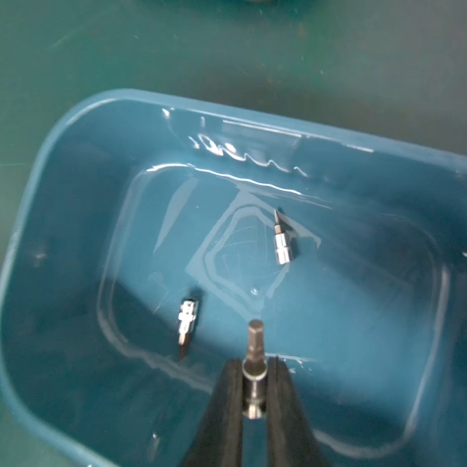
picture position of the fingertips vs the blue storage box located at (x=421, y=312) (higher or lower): lower
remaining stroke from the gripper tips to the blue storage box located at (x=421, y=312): 0.062 m
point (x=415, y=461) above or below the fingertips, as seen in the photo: below
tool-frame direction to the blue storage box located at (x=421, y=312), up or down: down
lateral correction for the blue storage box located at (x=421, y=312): right
